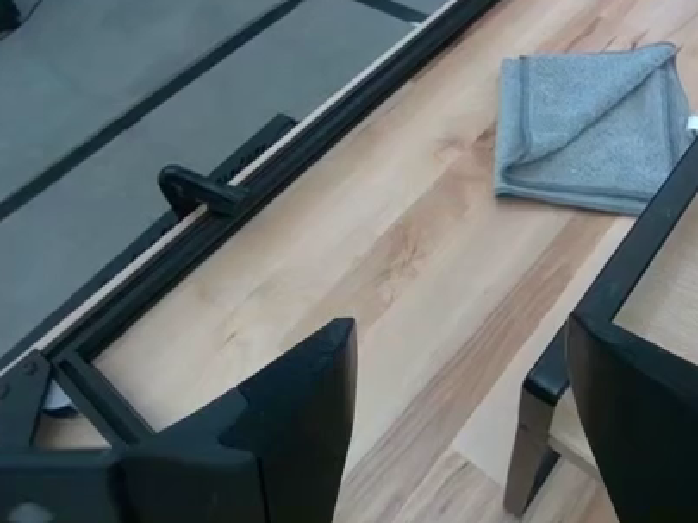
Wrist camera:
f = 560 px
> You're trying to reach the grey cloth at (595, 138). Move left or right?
right
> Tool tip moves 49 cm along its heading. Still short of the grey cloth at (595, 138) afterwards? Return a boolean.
false
